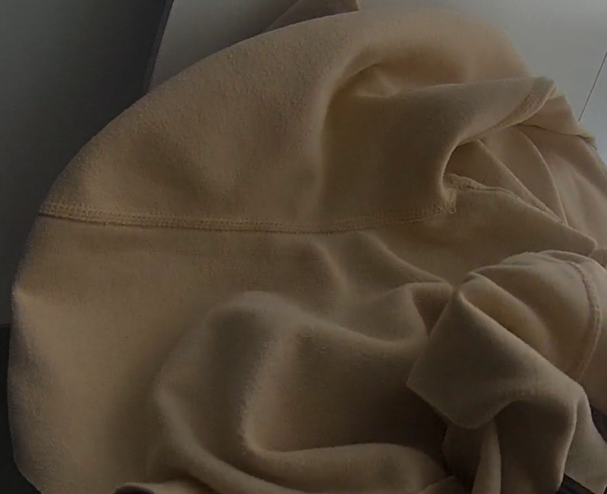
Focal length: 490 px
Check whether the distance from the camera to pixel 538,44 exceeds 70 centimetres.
No
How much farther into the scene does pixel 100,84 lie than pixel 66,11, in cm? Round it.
4
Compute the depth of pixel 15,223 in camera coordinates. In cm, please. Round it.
32
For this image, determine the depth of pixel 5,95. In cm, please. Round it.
27
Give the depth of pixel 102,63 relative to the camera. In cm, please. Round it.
29
